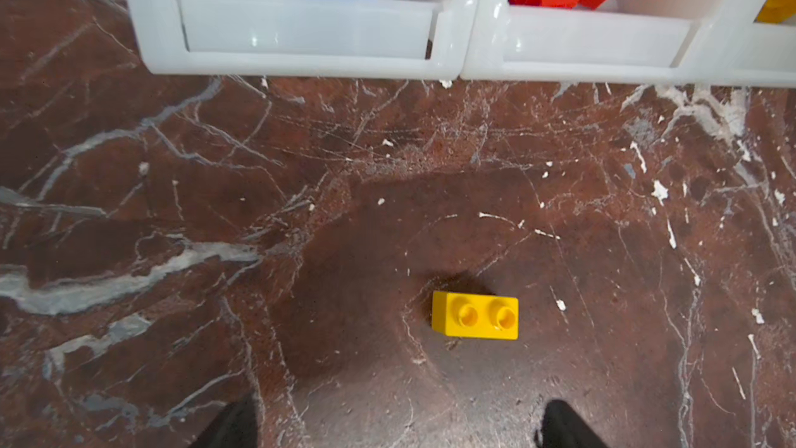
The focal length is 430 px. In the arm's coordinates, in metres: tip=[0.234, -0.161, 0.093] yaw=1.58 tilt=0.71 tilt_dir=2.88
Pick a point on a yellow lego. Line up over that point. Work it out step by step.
Yellow lego: at (465, 314)
Going straight down, the gripper lands at: (344, 360)
Gap right in the picture ≈ 0.046 m
Gap up in the picture ≈ 0.018 m
Picture right, in the arm's axes = (cos(yaw), sin(yaw)) = (cos(1.58), sin(1.58)) = (-0.009, 1.000)
Picture up, in the arm's axes = (-sin(yaw), cos(yaw)) = (-1.000, -0.009)
Move = gap right × picture right + gap up × picture up = 0.046 × (-0.009, 1.000) + 0.018 × (-1.000, -0.009) = (-0.018, 0.046) m
New position = tip + move = (0.234, -0.161) + (-0.018, 0.046) = (0.216, -0.115) m
Length of the move = √((-0.018)² + 0.046²) = 0.049 m
Lined up before moving (within 0.02 m)? 0.049 ≥ 0.02, so no
